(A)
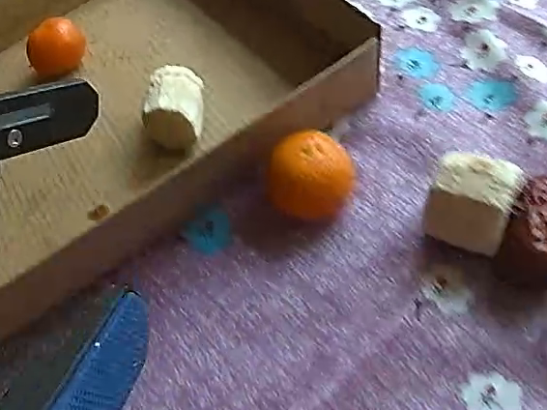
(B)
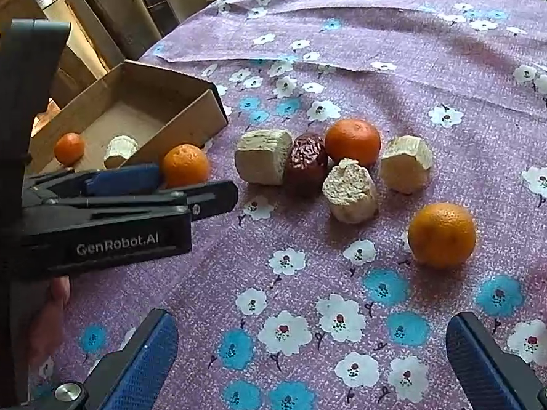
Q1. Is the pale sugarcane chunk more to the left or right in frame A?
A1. Right.

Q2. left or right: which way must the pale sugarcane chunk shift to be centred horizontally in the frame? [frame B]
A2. Left.

